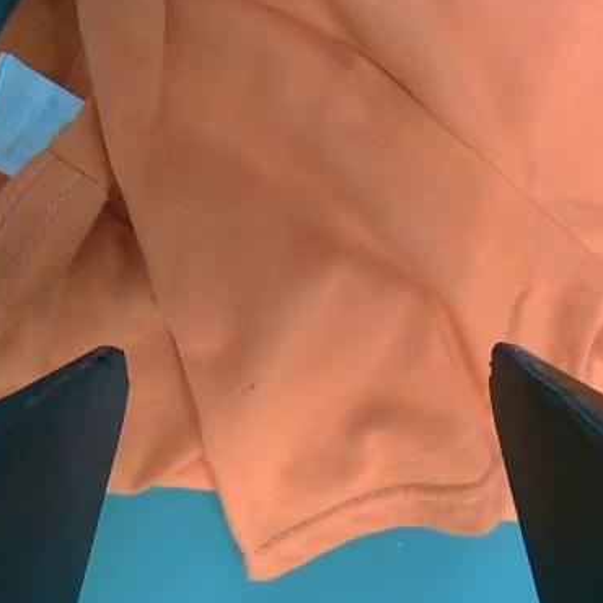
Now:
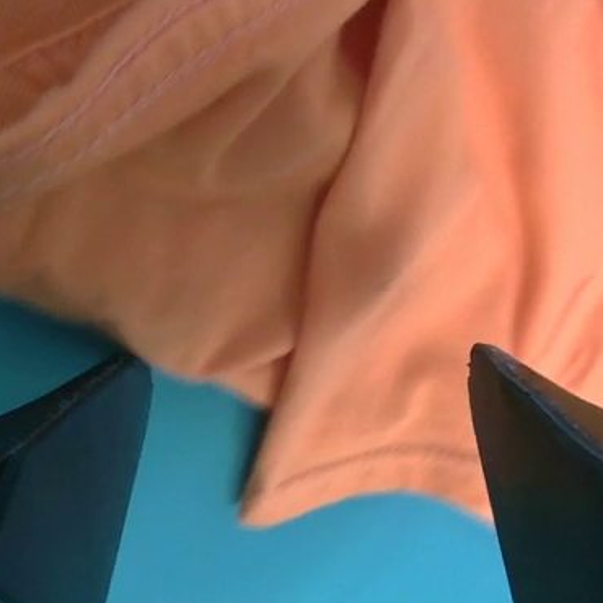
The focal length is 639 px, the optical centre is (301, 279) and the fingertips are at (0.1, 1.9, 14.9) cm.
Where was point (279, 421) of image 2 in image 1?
[227, 502]
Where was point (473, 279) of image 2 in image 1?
[380, 337]
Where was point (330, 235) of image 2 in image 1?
[188, 365]
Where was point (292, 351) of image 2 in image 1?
[202, 454]
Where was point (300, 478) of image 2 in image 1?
[283, 536]
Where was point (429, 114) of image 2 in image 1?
[222, 246]
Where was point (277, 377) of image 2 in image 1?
[207, 472]
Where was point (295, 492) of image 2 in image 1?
[286, 547]
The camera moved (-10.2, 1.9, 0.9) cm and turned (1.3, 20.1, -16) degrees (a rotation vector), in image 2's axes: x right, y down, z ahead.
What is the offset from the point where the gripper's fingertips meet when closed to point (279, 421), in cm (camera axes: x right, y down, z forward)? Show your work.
In image 1: (227, 502)
Lens distortion: small
With the camera's turn undone = (227, 502) rotated by (-1.3, -20.1, 16) degrees = (-93, 482)
Disparity in x = -93 - 279 = -372 px
Pixels from centre = -93 - 301 = -394 px
Depth = (focal length · move right - pixels from centre · move ahead) / disparity = (639 · (-10.2) - (-394) · 0.9) / (-372) = (-6517.8 - (-354.6)) / (-372) = -6163.2 / (-372) = 16.6 cm
Right of the camera = (x - centre x) · depth / focal length = (279 - 301) · 16.6 / 639 = -0.6 cm
Down from the camera = (y - centre y) · depth / focal length = (421 - 279) · 16.6 / 639 = 3.7 cm
From the fingertips = (right, down, depth) - fingertips = (-0.6, 3.7, 16.6) - (0.1, 1.9, 14.9) = (-0.7, 1.8, 1.7) cm
Is that point where the fingertips would close? no
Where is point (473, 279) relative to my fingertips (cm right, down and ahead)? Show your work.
In image 1: (380, 337)
Lens distortion: small
With the camera's turn undone = (380, 337) rotated by (-1.3, -20.1, 16) degrees = (134, 341)
Disparity in x = 134 - 473 = -339 px
Pixels from centre = 134 - 301 = -167 px
Depth = (focal length · move right - pixels from centre · move ahead) / disparity = (639 · (-10.2) - (-167) · 0.9) / (-339) = (-6517.8 - (-150.3)) / (-339) = -6367.5 / (-339) = 18.8 cm
Right of the camera = (x - centre x) · depth / focal length = (473 - 301) · 18.8 / 639 = 5.1 cm
Down from the camera = (y - centre y) · depth / focal length = (279 - 279) · 18.8 / 639 = 0.0 cm
From the fingertips = (right, down, depth) - fingertips = (5.1, 0.0, 18.8) - (0.1, 1.9, 14.9) = (5.0, -1.9, 3.9) cm
Is that point where the fingertips would close? no
